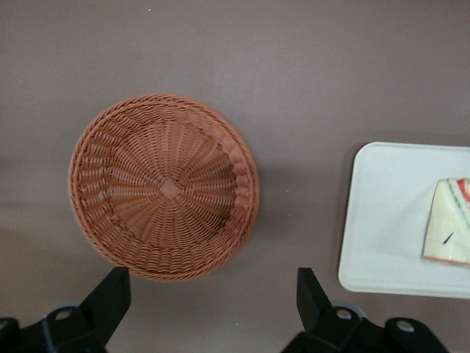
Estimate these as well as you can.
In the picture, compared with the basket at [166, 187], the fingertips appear lower.
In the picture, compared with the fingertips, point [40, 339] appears lower.
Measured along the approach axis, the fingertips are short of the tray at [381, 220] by 31.6 centimeters.
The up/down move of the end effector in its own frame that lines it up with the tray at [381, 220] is 7.1 centimeters down.
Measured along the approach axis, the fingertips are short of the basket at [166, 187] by 31.3 centimeters.
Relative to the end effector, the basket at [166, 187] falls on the left.
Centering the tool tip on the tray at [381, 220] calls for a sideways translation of 26.3 centimeters to the right.
